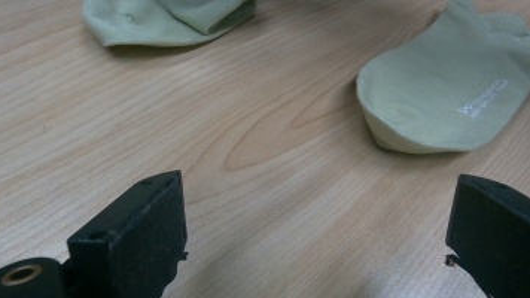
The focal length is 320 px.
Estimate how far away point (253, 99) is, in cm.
16.1
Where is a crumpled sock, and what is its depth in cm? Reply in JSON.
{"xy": [165, 15], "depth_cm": 18.0}
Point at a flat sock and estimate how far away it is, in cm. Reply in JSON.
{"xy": [454, 90], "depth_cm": 19.0}
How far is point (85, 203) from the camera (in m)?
0.118
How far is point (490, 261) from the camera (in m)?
0.077
